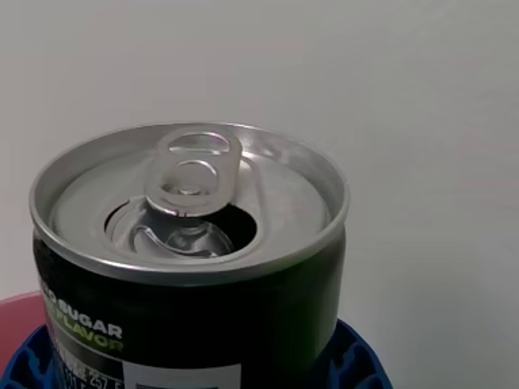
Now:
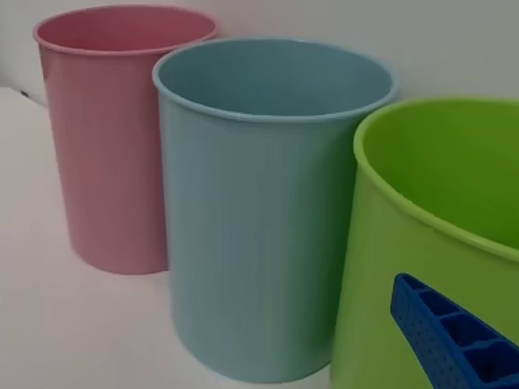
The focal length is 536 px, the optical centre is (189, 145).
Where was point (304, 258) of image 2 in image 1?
out of view
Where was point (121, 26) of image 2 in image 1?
[10, 332]
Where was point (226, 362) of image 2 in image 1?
out of view
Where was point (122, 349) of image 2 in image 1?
out of view
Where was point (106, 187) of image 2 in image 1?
out of view
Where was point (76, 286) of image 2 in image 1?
out of view
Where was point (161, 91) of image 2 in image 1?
out of view
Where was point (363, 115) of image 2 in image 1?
out of view
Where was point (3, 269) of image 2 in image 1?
out of view
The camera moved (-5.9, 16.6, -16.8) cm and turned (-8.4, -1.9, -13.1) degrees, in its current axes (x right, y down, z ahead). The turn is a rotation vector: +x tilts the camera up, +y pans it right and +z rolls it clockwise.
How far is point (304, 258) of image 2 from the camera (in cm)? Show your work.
Same point in image 1: out of view, so can't triangulate
Depth ≈ 34.5 cm
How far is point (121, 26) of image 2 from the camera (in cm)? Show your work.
Same point in image 1: (10, 332)
Lens distortion: small
With the camera's turn undone = (10, 332) rotated by (8.4, 1.9, 13.1) degrees = (8, 206)
Disparity in y = 206 - 26 = 180 px
Pixels from centre = 206 - 145 = 61 px
Depth = (focal length × move down - pixels from centre × move ahead) / disparity = (536 × 16.6 - 61 × (-16.8)) / 180 = (8897.6 - (-1024.8)) / 180 = 9922.4 / 180 = 55.1 cm
